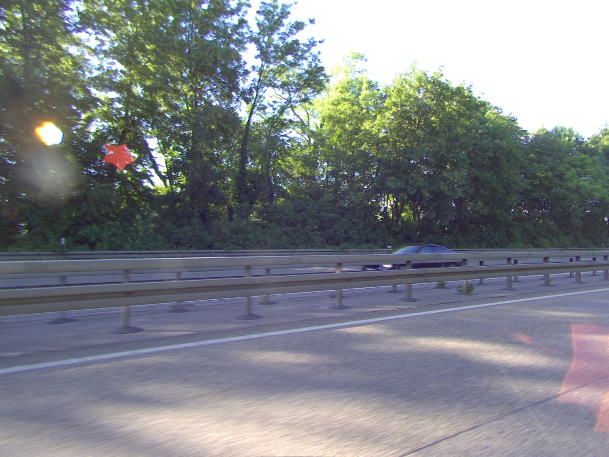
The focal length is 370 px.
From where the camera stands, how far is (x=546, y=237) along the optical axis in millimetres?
40811

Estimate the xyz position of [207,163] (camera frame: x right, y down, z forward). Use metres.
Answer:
(-5.87, -3.79, 22.59)

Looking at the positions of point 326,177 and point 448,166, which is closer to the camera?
point 448,166

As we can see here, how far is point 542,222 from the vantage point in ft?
134

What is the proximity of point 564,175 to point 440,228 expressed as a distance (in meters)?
15.4

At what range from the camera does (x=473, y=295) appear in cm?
876

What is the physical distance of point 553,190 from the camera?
38820mm

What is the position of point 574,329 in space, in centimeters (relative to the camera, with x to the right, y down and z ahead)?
(417, 150, 584)

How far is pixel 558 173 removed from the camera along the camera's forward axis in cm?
4249

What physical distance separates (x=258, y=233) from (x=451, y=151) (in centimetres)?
1523

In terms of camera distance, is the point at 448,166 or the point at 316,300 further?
the point at 448,166

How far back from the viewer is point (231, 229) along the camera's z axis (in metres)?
23.7

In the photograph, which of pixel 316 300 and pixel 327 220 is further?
pixel 327 220

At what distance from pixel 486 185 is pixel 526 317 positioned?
97.7ft

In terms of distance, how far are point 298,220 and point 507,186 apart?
20.8 meters

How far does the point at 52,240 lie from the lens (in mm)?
18766

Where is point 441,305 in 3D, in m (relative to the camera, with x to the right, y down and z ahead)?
(2.72, 1.48, 7.46)

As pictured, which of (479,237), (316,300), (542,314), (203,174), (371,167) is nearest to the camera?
(542,314)

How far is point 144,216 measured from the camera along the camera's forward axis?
2348cm

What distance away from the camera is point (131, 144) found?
2568 centimetres

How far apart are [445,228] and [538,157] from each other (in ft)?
54.0

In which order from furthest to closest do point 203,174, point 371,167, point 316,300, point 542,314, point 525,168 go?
point 525,168, point 371,167, point 203,174, point 316,300, point 542,314

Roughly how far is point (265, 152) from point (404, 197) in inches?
433
